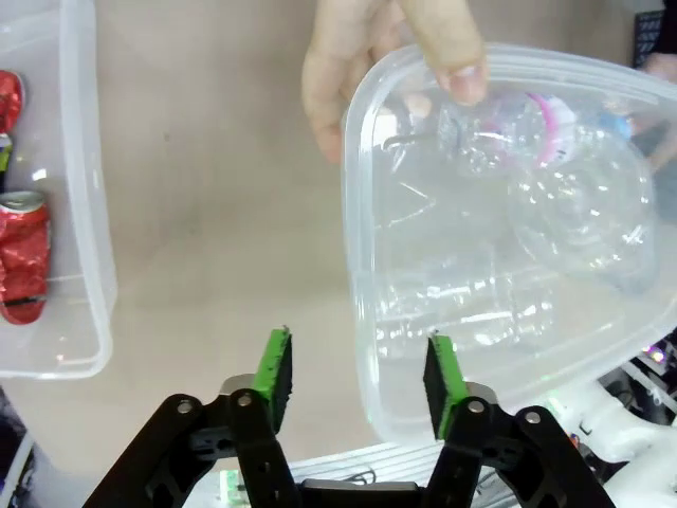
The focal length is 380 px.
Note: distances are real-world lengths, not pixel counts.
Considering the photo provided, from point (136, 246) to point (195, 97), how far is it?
0.146m

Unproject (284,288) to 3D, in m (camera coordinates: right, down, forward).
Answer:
(-0.054, 0.028, 0.375)

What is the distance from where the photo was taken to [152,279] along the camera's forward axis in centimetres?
34.2

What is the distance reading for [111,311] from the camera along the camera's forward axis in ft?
1.128

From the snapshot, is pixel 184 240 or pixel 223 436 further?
pixel 184 240

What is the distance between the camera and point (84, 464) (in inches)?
16.20

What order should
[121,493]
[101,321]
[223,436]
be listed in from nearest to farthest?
1. [121,493]
2. [223,436]
3. [101,321]

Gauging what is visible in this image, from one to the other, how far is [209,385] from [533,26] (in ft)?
1.752

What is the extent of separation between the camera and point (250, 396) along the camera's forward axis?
10.4cm

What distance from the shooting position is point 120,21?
9.69 inches

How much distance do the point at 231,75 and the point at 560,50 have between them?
0.353 meters

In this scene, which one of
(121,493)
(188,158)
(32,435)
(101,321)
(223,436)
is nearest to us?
(121,493)

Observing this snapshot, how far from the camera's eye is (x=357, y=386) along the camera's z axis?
0.444 meters

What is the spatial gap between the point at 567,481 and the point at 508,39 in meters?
0.395

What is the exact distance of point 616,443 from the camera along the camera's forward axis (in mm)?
533

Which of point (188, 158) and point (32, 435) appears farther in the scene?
point (32, 435)

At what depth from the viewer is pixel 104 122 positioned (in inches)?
10.95

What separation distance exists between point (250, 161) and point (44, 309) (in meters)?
0.275

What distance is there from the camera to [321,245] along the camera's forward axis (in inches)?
14.42

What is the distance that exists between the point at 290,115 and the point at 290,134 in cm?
1.7

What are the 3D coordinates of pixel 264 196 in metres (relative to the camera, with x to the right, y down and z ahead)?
(-0.066, -0.057, 0.337)

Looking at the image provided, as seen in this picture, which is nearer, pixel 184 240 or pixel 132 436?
pixel 184 240

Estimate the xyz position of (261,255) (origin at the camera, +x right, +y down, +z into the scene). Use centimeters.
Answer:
(-7.2, -0.4, 35.8)
